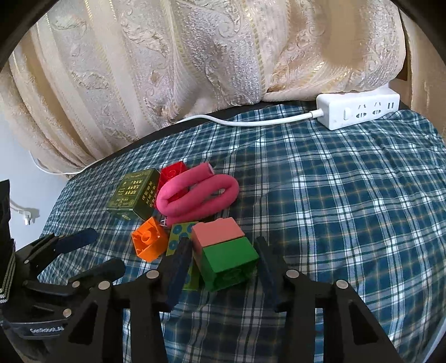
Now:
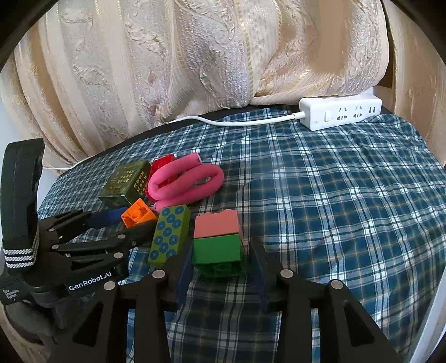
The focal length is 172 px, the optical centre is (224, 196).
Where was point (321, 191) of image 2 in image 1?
[344, 203]
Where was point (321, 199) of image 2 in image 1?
[344, 212]
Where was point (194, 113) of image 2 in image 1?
[203, 111]
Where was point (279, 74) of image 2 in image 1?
[292, 67]
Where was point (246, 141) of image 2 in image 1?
[261, 144]
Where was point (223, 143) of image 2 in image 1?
[236, 145]
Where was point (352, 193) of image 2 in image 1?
[376, 205]
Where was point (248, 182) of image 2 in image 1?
[266, 193]
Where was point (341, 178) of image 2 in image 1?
[364, 188]
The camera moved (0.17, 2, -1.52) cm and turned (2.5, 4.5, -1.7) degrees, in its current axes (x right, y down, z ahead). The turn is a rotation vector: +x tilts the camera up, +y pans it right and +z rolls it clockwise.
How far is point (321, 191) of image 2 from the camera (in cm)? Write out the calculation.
Match in image 1: (344, 203)
Lens distortion: too large to triangulate
Estimated depth ≈ 14.7 cm
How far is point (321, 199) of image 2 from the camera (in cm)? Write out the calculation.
Match in image 1: (344, 212)
Lens distortion: too large to triangulate
Estimated depth ≈ 14.2 cm
